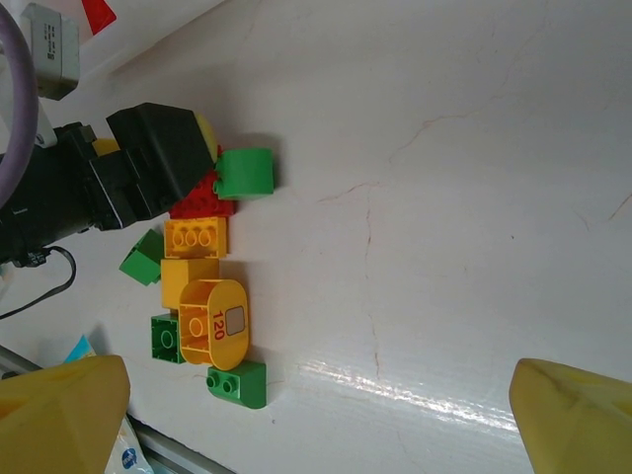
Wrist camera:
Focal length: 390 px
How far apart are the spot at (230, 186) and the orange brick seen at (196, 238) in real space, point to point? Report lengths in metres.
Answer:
0.068 metres or so.
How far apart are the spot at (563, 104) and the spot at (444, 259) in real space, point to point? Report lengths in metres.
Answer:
0.096 metres or so.
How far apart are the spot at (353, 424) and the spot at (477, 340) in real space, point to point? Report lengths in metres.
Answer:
0.098 metres or so.
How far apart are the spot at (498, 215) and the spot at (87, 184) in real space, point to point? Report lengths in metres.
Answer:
0.226 metres or so.
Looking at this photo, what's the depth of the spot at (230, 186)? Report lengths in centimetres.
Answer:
It's about 26.4 centimetres away.
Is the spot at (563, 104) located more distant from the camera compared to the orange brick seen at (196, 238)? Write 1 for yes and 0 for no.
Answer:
0
